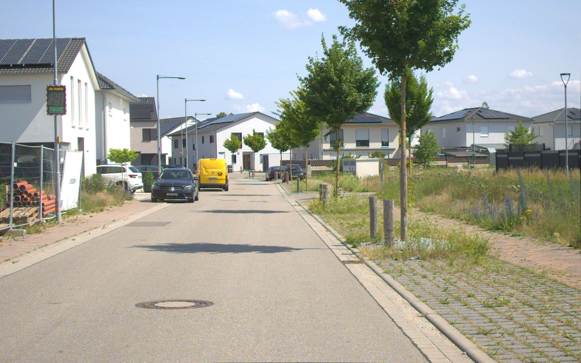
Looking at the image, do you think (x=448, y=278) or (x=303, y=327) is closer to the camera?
(x=303, y=327)

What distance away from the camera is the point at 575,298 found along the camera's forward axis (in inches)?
441

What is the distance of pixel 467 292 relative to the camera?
39.3 feet

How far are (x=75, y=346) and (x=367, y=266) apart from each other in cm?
771

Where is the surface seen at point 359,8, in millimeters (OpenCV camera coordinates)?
(1305, -3108, 19082)

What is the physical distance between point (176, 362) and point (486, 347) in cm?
252

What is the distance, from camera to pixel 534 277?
43.4 feet

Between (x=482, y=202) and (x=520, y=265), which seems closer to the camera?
(x=520, y=265)

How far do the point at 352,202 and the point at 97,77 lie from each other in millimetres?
23354

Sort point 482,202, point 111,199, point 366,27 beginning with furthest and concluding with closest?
1. point 111,199
2. point 482,202
3. point 366,27

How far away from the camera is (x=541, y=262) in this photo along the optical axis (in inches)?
590

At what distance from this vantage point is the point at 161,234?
74.3ft

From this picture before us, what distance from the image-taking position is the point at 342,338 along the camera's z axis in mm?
9223

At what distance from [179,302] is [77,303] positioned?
3.67 feet

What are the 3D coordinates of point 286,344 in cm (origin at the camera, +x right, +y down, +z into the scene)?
(-2, 142, 892)

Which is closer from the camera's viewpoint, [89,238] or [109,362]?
[109,362]

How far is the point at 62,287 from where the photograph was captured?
508 inches

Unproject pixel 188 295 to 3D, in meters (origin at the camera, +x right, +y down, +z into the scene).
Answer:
(-1.18, 1.38, 12.21)

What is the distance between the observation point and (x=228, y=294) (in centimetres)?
1221

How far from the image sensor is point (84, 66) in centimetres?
4798

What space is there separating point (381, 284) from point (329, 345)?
465cm

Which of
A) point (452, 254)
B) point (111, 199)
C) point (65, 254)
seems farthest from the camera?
point (111, 199)

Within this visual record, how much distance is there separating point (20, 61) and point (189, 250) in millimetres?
29065
